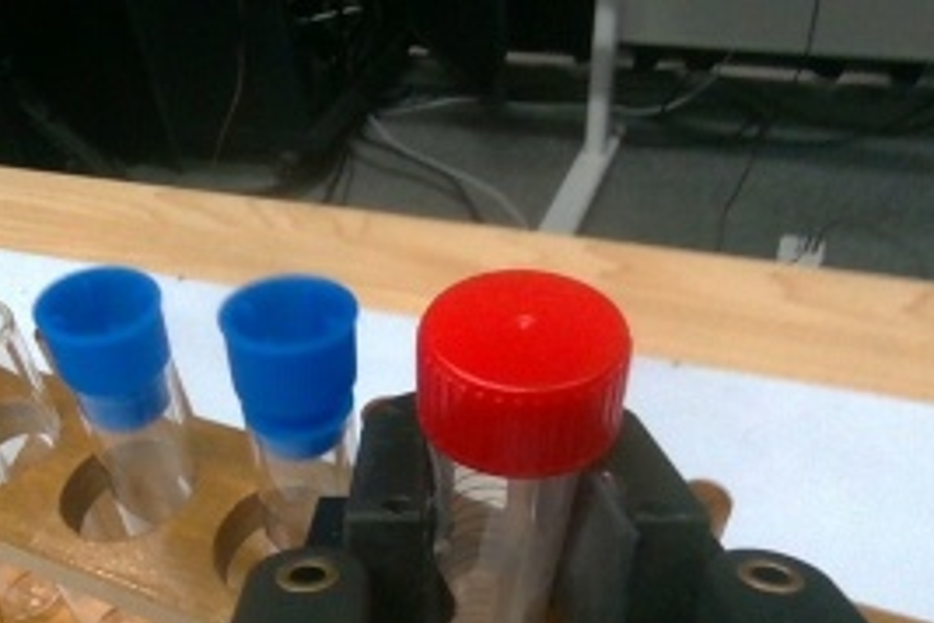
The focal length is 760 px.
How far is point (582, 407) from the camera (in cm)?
6.4
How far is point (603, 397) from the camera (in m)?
0.065
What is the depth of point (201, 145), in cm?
148.2
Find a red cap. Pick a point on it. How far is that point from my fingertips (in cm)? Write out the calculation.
Where the fingertips would meet: pixel (478, 463), depth ~ 11.2 cm
Red cap: pixel (526, 337), depth ~ 6.7 cm
Forward = object depth - fingertip depth = 6.7 - 11.2 = -4.5 cm
Right of the fingertips ~ 0.1 cm
Down from the fingertips ~ -1.4 cm
Distance = sqrt(forward**2 + right**2 + down**2) = sqrt((-4.5)**2 + 0.1**2 + (-1.4)**2) = 4.7 cm
